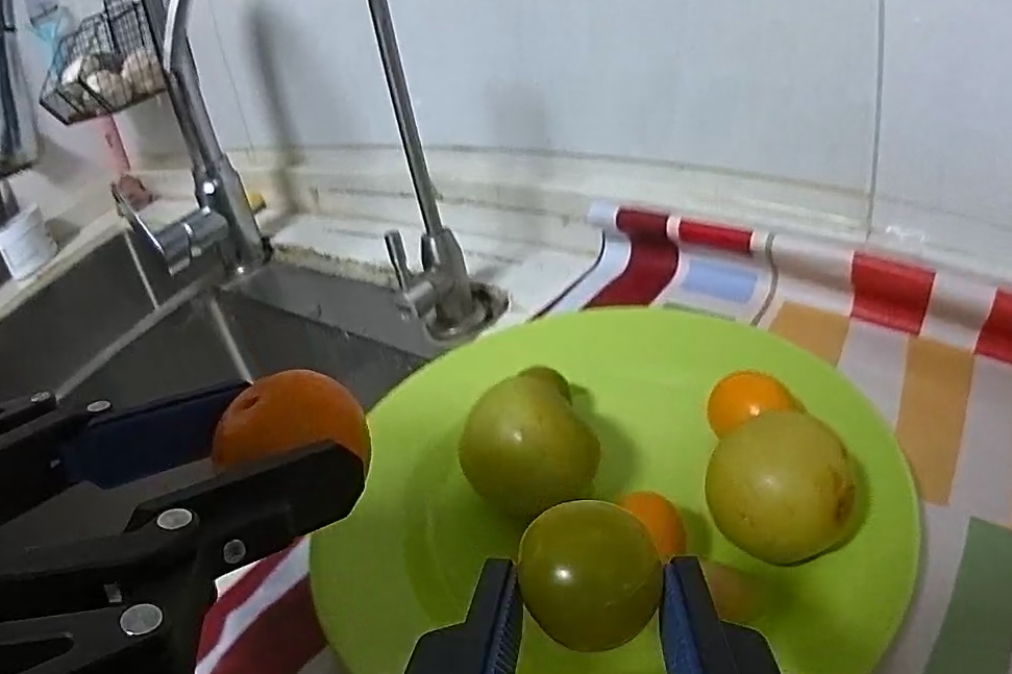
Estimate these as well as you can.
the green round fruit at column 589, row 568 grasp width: 1.0 inches
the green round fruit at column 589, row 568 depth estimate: 4.3 inches
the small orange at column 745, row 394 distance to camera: 9.2 inches
